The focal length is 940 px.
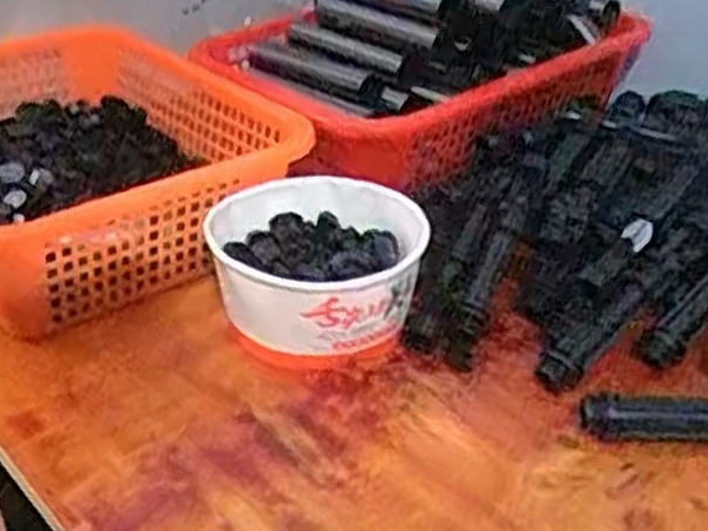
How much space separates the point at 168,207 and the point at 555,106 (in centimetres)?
31.0

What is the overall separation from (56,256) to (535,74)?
1.247 feet

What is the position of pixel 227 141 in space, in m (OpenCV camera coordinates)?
(-0.095, -0.093, 0.698)

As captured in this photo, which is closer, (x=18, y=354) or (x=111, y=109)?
(x=18, y=354)

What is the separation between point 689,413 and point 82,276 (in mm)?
345

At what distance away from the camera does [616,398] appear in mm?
493

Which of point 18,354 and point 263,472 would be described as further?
point 18,354

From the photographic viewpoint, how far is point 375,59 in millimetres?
747

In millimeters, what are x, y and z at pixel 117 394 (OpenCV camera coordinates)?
(-132, 72, 518)

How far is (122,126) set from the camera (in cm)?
78.1

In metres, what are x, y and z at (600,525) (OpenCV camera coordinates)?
(0.113, 0.120, 0.436)

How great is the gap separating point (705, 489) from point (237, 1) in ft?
2.10

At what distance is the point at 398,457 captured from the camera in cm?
48.2

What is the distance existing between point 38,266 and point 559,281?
0.31 metres

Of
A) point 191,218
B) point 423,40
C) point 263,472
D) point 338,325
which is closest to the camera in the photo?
point 263,472

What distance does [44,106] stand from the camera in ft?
2.60

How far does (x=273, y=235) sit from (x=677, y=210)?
247 mm

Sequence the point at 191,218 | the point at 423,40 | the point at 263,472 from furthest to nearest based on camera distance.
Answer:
the point at 423,40, the point at 191,218, the point at 263,472

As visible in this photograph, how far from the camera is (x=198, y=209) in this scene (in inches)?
22.80

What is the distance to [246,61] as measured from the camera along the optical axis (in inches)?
31.62

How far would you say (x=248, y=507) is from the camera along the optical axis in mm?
446

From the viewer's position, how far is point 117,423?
1.634 feet
